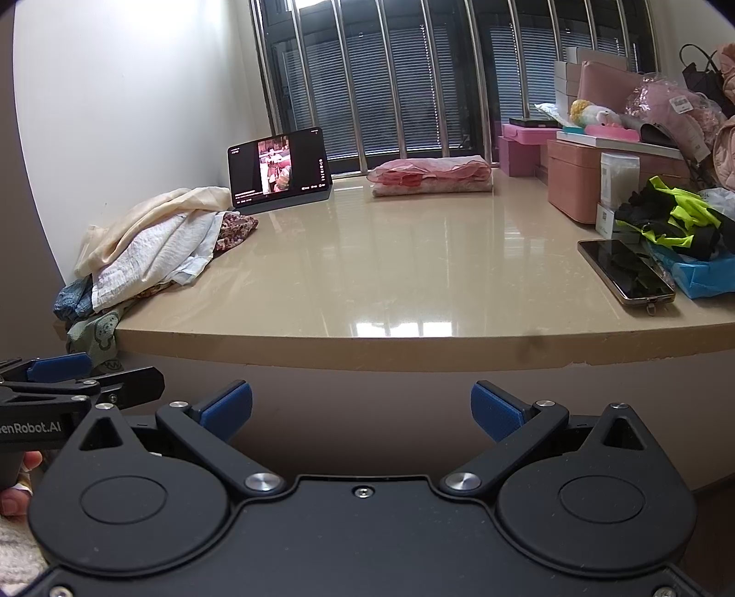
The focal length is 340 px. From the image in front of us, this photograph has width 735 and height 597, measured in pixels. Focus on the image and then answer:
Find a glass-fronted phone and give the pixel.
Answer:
(625, 276)

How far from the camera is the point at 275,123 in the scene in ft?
3.299

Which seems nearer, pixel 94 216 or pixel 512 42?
pixel 94 216

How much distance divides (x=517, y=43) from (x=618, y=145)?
2.019 feet

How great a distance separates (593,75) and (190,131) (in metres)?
1.034

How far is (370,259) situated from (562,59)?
0.913m

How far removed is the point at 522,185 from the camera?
0.726 m

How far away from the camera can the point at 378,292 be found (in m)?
0.390

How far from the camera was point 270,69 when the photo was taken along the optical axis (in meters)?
0.944

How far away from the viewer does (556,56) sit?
71.6 cm

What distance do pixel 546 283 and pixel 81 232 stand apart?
0.774 m

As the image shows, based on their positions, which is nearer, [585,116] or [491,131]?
[585,116]

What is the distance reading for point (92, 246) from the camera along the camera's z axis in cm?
49.0

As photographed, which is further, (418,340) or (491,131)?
(491,131)

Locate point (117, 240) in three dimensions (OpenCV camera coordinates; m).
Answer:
(-0.438, -0.104, 0.493)

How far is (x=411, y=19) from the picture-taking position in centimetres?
78.2

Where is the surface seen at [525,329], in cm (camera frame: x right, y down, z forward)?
(15.0, 2.8, 28.9)

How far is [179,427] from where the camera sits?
0.234 ft
